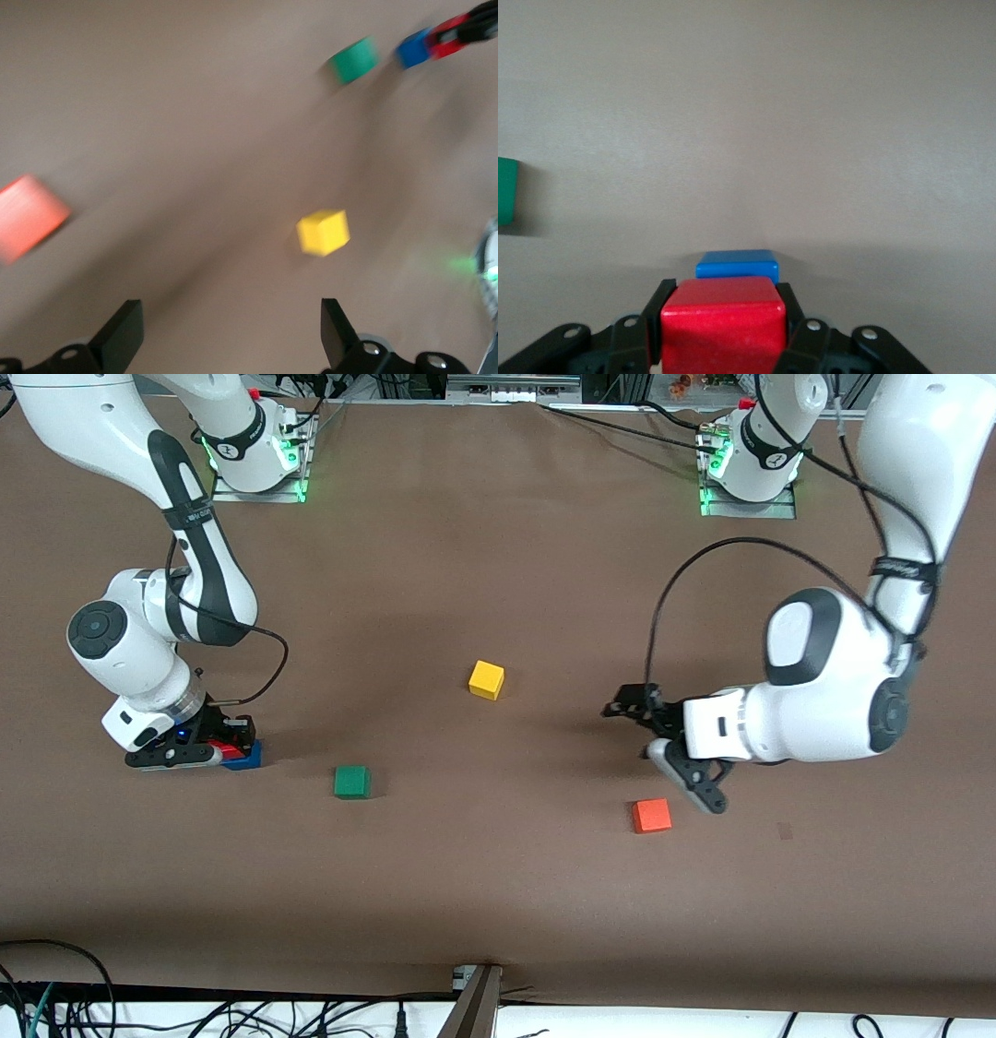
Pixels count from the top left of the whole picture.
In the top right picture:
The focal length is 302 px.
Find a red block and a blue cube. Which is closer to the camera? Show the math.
Red block: at (722, 323), depth ≈ 12.5 cm
Blue cube: at (737, 263), depth ≈ 18.5 cm
Depths: 12.5 < 18.5
Closer to the camera: red block
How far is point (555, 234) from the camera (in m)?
0.23
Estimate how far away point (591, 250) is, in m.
0.23
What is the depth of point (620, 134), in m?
0.23
